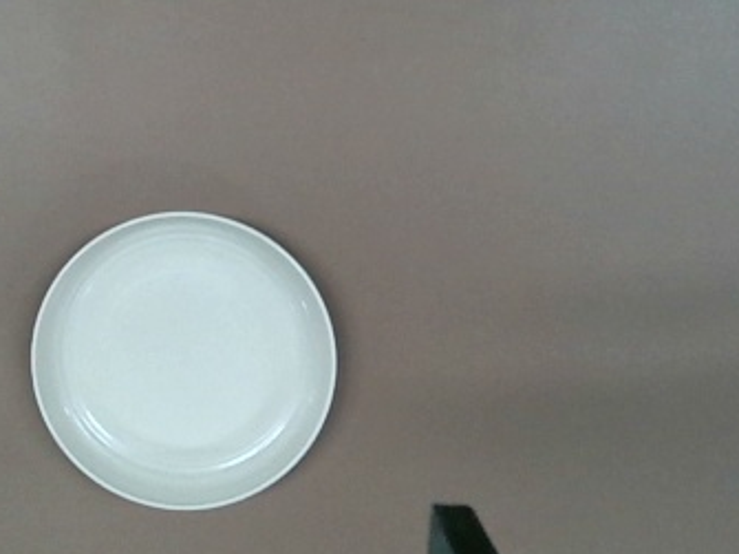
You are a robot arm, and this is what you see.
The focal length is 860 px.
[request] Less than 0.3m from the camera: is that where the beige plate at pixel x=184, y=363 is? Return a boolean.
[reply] false
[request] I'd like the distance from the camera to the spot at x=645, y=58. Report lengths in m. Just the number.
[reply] 0.572
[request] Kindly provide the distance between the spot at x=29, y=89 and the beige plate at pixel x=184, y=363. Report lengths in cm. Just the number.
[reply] 20.8
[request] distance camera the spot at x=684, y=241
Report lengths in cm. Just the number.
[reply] 59.6
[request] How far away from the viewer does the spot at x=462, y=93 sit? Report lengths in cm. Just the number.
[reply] 56.2
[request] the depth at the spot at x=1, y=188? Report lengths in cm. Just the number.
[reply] 53.6
